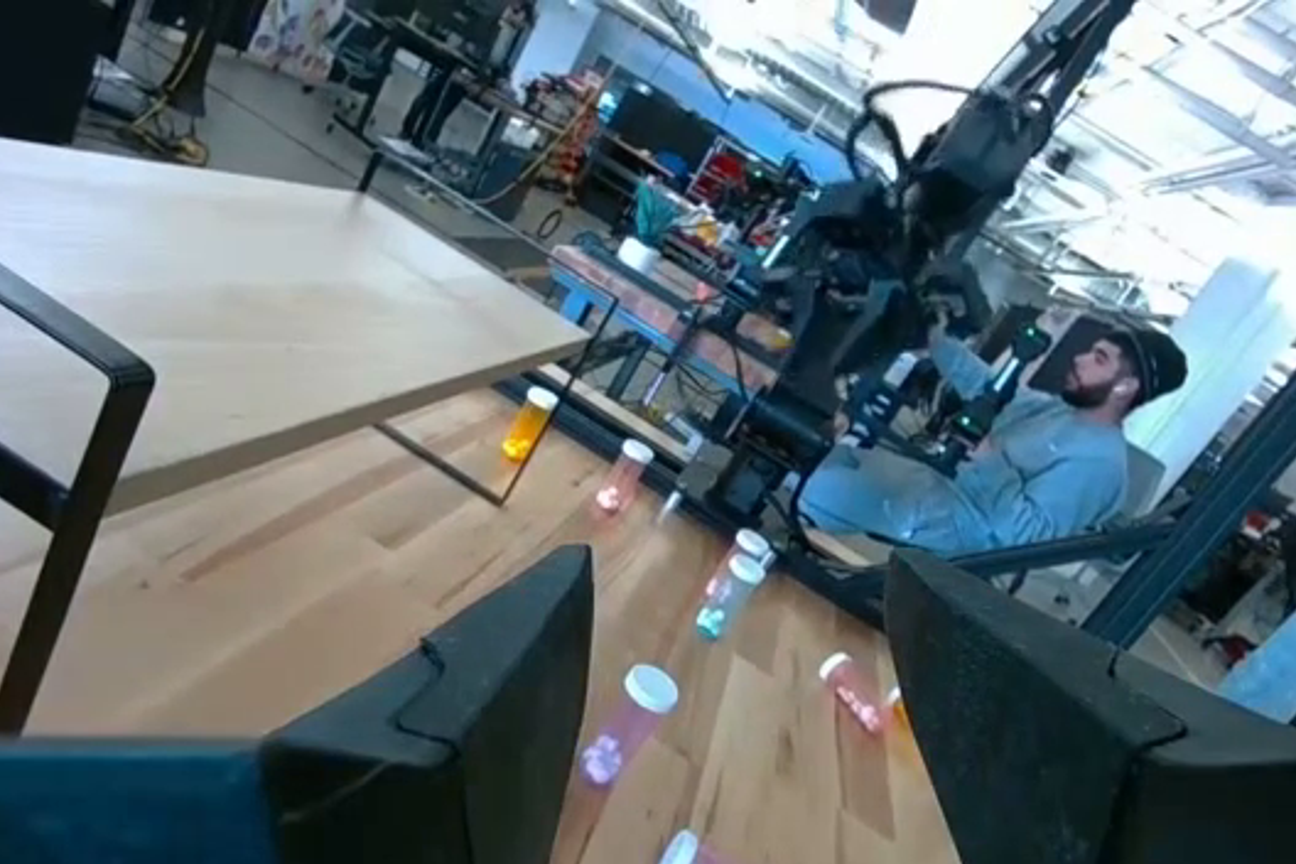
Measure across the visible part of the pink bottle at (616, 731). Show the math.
Actual size: about 6.6 cm
Edge pixels: (584, 772), (664, 672)
Apparent size = sqrt((664 - 584)^2 + (772 - 672)^2) = 128 px
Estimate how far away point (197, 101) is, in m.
3.77
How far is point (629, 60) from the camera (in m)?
4.46
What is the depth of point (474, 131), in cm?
484.2
